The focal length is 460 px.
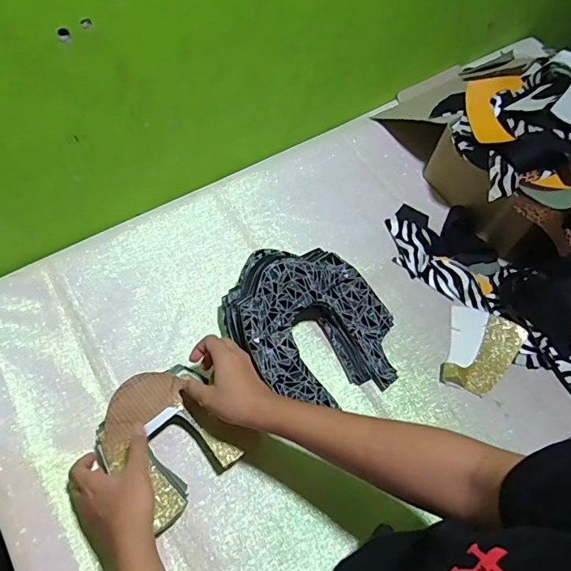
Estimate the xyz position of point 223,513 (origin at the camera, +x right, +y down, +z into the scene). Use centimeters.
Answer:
(-7.1, 26.2, 52.4)

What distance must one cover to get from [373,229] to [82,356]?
46.1 cm

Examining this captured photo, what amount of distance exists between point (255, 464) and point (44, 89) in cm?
47.4

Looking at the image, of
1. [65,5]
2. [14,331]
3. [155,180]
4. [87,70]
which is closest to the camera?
[65,5]

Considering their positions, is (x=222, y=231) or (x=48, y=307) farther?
(x=222, y=231)

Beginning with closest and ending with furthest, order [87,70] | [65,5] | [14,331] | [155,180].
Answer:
[65,5] < [87,70] < [14,331] < [155,180]

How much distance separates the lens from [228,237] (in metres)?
0.695

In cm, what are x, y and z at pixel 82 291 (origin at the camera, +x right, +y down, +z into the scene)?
(-28.5, 0.8, 64.4)

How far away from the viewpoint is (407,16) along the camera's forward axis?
71.1cm

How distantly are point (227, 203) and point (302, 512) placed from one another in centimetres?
44.9

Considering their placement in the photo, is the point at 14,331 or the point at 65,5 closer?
the point at 65,5

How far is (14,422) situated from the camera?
1.802ft

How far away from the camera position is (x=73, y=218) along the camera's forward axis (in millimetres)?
654

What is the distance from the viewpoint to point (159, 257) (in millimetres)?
679

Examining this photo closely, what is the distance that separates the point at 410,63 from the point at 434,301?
1.417ft

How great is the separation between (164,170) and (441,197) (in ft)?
1.461

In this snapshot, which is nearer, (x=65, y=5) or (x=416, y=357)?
(x=65, y=5)

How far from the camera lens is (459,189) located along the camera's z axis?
687 millimetres

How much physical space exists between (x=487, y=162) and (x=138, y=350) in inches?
21.40

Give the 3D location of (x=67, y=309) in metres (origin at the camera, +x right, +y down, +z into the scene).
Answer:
(-0.299, 0.033, 0.630)

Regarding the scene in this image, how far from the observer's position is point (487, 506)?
344 mm

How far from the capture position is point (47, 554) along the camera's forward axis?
48.6cm

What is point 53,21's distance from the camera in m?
0.441
